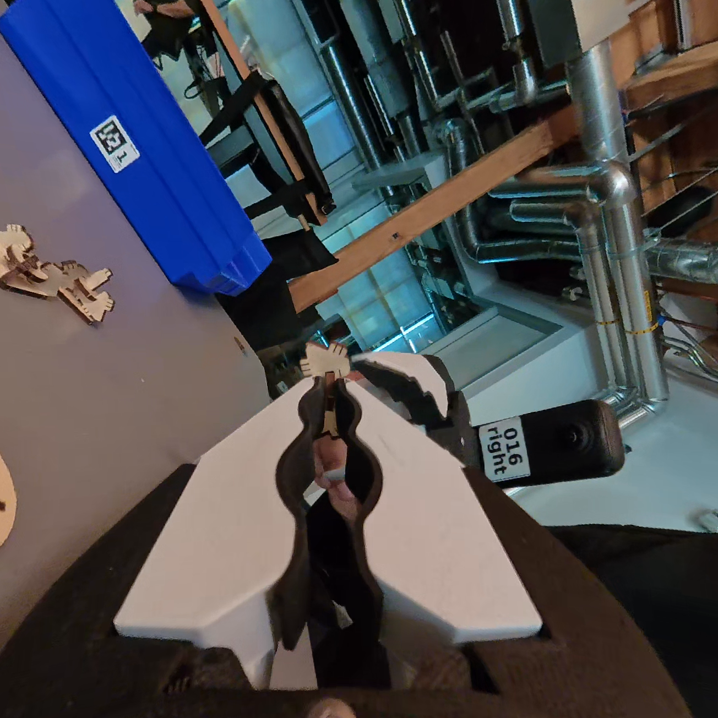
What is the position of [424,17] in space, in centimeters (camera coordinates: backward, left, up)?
(-431.3, -53.5, 281.7)

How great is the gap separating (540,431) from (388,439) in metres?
0.205

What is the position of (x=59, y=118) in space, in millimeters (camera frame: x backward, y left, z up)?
(-445, 284, 219)

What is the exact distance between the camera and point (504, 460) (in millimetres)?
286

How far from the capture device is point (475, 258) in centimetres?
440.6

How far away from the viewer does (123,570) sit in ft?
0.216

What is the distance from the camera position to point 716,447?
274.4cm

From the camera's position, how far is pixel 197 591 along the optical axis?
0.207ft

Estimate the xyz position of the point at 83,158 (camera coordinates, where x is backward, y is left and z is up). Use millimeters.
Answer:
(-447, 265, 185)

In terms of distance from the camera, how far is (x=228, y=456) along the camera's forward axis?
9.4cm

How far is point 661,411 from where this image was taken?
3.031 meters

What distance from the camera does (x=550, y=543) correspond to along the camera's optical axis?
7.5cm

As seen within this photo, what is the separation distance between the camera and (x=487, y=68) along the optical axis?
4.122m
